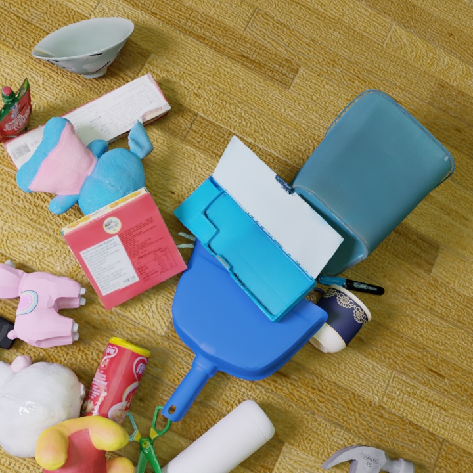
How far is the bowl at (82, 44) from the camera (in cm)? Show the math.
Opposite edges: (32, 48), (121, 48)
True size parallel to the image plane ~ 15.0 cm
Apparent size = 121 - 32 = 89 px
Focal length ~ 600 px
Depth = focal length * true size / apparent size = 600 * 15.0 / 89 = 101.1 cm
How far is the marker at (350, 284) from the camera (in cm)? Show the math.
Opposite edges: (317, 277), (384, 292)
True size parallel to the image plane ~ 11.9 cm
Apparent size = sqrt((384 - 317)**2 + (292 - 277)**2) = 69 px
Depth = focal length * true size / apparent size = 600 * 11.9 / 69 = 103.5 cm
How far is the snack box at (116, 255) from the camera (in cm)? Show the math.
Opposite edges: (82, 270), (166, 225)
True size parallel to the image plane ~ 14.5 cm
Apparent size = sqrt((166 - 82)**2 + (270 - 225)**2) = 95 px
Depth = focal length * true size / apparent size = 600 * 14.5 / 95 = 91.6 cm
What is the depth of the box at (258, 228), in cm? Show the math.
Opposite edges: (204, 180), (313, 287)
True size parallel to the image plane ~ 23.3 cm
Apparent size = sqrt((313 - 204)**2 + (287 - 180)**2) = 153 px
Depth = focal length * true size / apparent size = 600 * 23.3 / 153 = 91.4 cm
